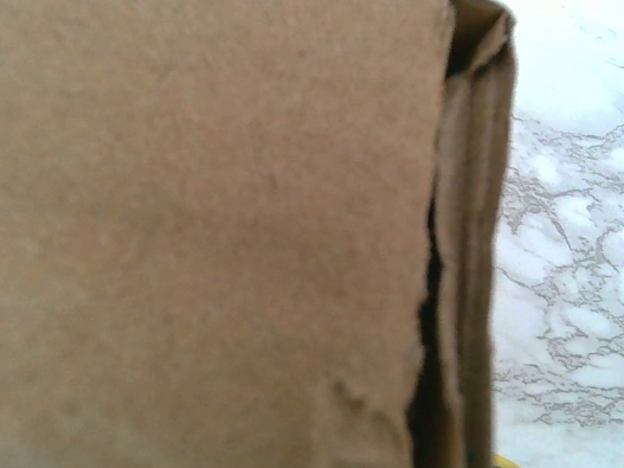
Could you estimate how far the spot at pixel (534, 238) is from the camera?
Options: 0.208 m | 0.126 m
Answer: 0.208 m
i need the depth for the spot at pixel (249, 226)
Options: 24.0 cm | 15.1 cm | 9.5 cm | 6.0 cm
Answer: 6.0 cm
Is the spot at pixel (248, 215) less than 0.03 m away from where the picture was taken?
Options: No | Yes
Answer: No
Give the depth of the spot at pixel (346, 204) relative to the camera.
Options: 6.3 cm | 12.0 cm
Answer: 6.3 cm
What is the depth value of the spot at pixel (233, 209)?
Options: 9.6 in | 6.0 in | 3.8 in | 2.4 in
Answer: 2.4 in
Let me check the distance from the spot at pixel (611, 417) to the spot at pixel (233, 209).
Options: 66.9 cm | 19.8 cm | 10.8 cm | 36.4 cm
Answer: 19.8 cm
